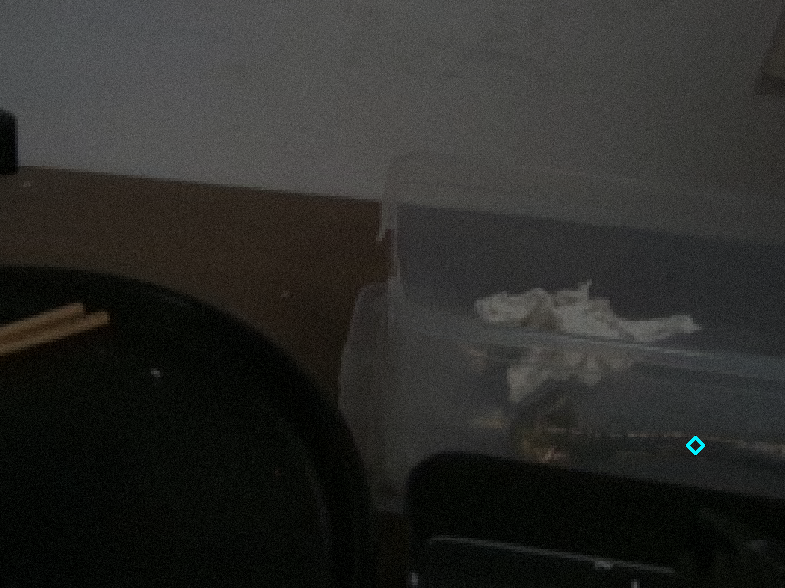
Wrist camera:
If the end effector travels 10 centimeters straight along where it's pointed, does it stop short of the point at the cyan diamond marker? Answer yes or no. Yes
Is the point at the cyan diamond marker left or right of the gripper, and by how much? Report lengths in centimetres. Roughly 15.1 centimeters to the right for the point at the cyan diamond marker.
